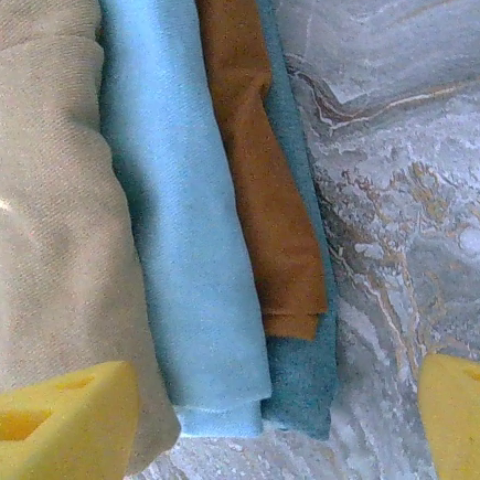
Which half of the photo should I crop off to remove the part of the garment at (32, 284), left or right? Left
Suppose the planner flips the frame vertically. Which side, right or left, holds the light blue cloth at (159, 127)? Left
